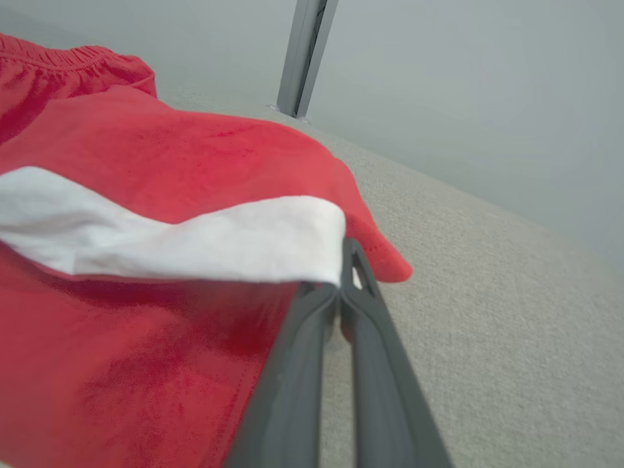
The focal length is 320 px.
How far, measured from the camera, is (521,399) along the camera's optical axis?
0.540ft

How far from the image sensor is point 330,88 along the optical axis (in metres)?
0.593

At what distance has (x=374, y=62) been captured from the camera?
54.0cm

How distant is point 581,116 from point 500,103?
0.131m

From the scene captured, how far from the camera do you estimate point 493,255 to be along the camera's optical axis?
25.7cm

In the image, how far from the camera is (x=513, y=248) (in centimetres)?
27.7

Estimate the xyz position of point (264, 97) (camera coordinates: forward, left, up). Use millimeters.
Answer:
(633, 94, 270)

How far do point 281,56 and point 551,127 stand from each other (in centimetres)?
49.2

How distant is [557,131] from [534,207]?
0.490ft

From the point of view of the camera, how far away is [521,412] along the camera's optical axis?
159 mm

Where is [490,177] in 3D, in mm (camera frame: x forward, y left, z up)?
(583, -344, 109)

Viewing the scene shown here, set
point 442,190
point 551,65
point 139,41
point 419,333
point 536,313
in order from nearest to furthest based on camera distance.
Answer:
point 419,333 → point 536,313 → point 442,190 → point 551,65 → point 139,41

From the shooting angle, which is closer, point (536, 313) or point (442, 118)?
point (536, 313)

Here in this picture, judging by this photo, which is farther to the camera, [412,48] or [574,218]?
[574,218]

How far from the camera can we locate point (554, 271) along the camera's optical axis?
0.271 metres

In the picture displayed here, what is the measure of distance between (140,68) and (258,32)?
42.7 centimetres

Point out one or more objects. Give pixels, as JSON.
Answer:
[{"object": "hem", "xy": [316, 253]}]

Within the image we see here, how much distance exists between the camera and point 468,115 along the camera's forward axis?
53.6 cm
